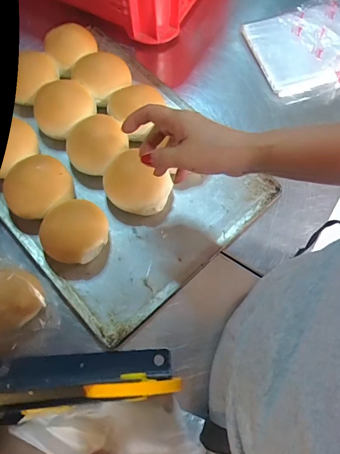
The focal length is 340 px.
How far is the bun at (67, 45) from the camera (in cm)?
55.6
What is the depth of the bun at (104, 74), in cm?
54.1
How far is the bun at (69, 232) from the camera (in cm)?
44.4
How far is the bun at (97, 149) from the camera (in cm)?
49.6
